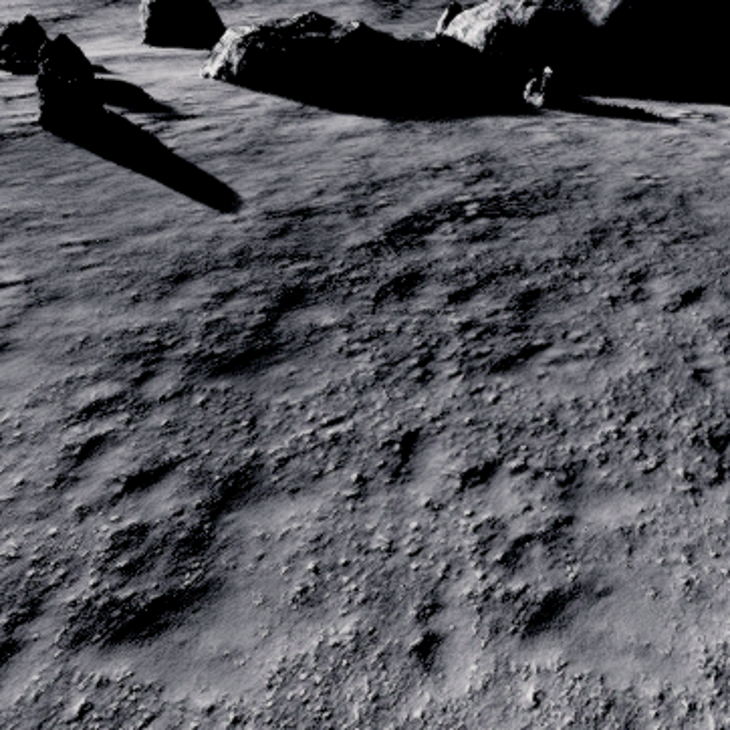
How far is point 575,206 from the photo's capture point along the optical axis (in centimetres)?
1374

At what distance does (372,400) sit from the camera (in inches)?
364

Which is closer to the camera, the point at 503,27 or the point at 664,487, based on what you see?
the point at 664,487

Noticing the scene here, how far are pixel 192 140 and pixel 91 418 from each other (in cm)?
1042

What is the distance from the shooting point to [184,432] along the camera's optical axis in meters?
9.00

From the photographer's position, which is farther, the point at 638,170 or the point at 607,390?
the point at 638,170

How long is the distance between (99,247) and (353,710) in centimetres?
1015

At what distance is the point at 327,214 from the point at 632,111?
12.9 m

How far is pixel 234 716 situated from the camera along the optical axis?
605cm

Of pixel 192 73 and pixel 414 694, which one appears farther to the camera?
pixel 192 73

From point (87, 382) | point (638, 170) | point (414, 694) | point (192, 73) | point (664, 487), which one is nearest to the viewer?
point (414, 694)

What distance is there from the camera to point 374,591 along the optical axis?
6.90 meters

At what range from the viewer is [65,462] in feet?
28.6

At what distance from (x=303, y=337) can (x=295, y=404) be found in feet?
5.08

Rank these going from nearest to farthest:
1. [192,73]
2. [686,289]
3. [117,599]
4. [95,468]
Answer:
[117,599] → [95,468] → [686,289] → [192,73]

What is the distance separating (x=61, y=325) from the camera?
11.1 metres

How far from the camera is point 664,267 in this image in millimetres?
11590

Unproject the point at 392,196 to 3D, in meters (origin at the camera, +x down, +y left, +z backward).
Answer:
(-3.80, -0.67, -14.43)

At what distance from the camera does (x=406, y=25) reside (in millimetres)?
50686

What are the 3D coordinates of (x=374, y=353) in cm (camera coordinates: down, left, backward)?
(-19, -19, -1005)

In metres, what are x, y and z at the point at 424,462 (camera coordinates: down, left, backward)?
(1.24, -0.80, -8.25)

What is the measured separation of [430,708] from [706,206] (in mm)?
12299

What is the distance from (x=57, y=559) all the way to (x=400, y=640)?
391cm
